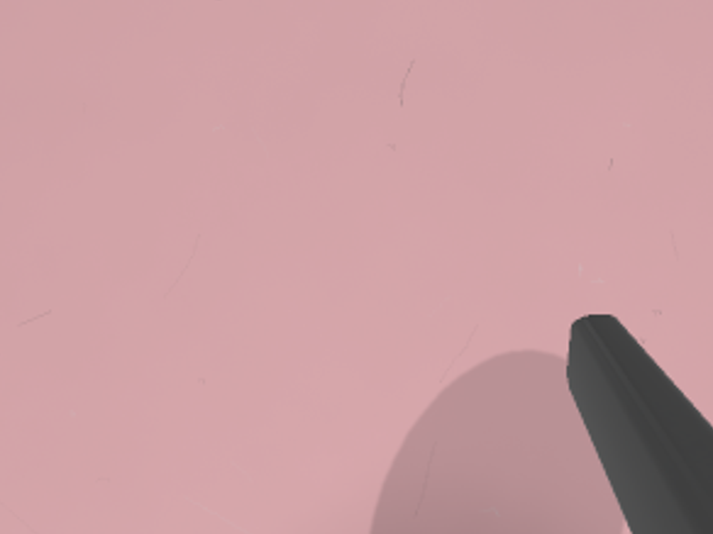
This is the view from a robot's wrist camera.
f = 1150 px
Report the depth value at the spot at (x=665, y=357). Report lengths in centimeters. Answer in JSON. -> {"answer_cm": 32.9}
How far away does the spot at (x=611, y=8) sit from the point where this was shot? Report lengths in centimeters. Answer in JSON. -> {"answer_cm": 32.5}
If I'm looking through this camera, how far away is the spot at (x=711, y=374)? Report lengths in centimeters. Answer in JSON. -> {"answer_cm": 32.8}
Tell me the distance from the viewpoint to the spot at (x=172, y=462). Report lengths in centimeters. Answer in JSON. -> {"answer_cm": 35.0}
